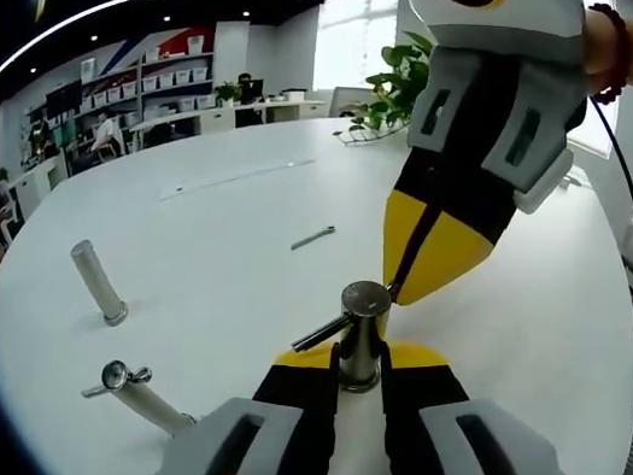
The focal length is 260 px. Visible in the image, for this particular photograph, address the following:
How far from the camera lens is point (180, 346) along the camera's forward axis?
0.141 meters

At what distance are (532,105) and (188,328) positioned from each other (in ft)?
0.738

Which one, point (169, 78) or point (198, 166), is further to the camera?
point (169, 78)

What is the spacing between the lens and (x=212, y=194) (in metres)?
0.346

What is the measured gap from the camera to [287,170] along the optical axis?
0.427m

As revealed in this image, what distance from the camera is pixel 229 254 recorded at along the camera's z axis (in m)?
0.226

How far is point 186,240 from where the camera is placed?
0.246m

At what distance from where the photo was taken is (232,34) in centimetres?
382.6

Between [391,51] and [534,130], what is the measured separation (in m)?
0.750

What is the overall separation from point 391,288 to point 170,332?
15.0cm

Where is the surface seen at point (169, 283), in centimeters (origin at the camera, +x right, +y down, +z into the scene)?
(-12.7, 4.0, 19.1)

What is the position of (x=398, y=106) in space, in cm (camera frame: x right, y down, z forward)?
(21.5, -36.0, 60.7)

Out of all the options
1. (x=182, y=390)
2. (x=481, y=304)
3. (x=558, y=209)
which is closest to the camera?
(x=182, y=390)

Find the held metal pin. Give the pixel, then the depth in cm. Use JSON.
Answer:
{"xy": [391, 288], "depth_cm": 10.7}

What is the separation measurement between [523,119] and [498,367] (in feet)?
0.473

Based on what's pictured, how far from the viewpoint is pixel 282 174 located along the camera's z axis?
41.3 centimetres

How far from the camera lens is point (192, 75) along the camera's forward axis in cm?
378.9

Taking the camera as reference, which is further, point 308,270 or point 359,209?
point 359,209

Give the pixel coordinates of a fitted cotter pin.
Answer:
[113, 376]
